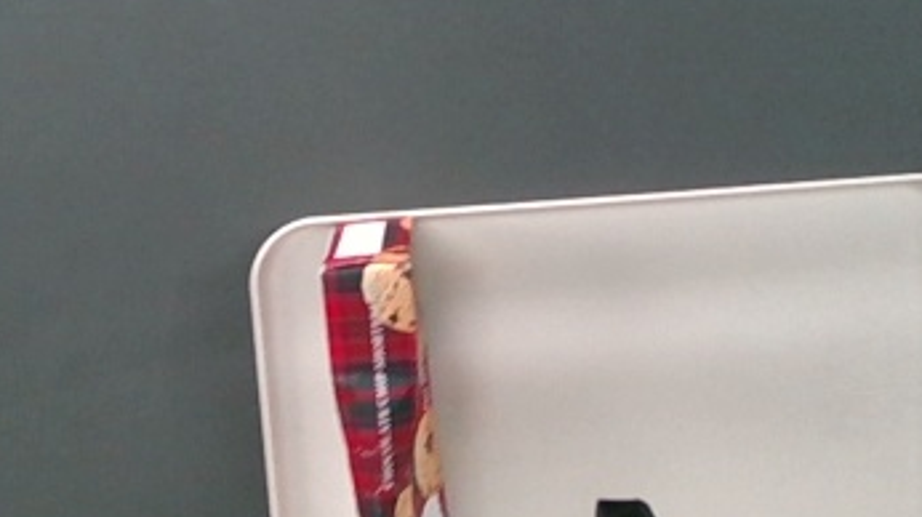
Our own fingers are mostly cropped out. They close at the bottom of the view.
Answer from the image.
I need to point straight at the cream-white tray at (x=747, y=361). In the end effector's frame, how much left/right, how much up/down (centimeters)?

21.4 centimeters right, 10.4 centimeters down

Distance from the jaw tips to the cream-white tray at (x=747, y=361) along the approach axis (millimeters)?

358 millimeters

